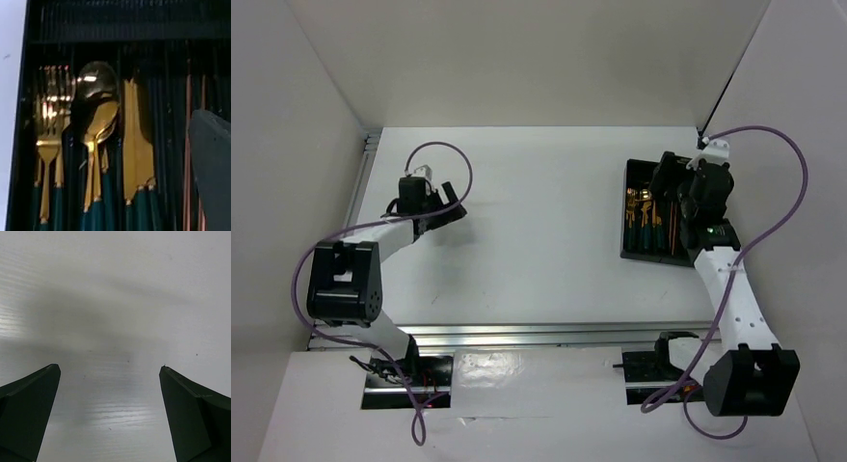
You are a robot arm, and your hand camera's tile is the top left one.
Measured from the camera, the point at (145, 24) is 43.0 cm away.
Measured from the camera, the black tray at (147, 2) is 43.7 cm away.
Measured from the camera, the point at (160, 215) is 38.7 cm away.
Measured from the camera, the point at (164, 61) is 42.1 cm away.
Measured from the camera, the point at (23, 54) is 38.8 cm away.
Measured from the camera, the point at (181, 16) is 43.1 cm away.
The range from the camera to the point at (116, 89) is 41.0 cm.
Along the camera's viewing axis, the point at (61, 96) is 41.1 cm out.
